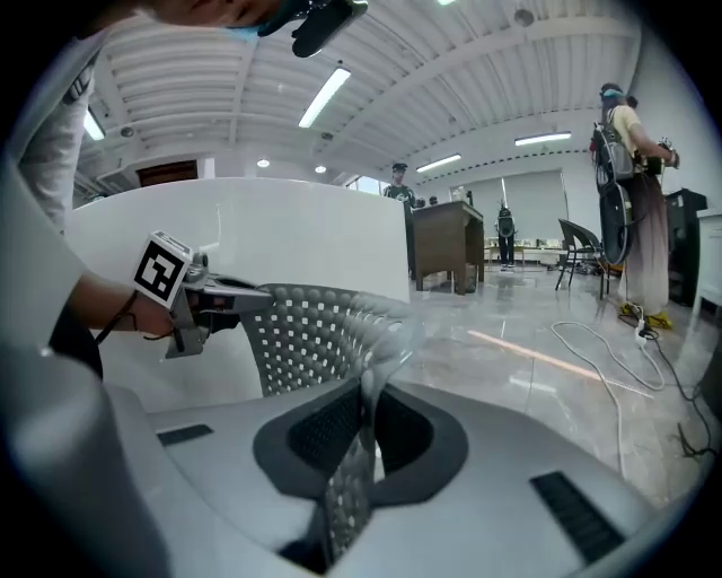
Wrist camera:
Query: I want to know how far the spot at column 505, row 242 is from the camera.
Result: Approximately 310.7 centimetres
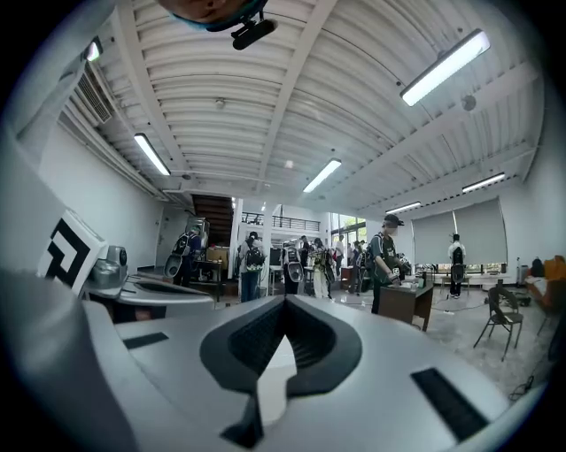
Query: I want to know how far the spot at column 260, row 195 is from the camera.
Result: Approximately 352.7 centimetres
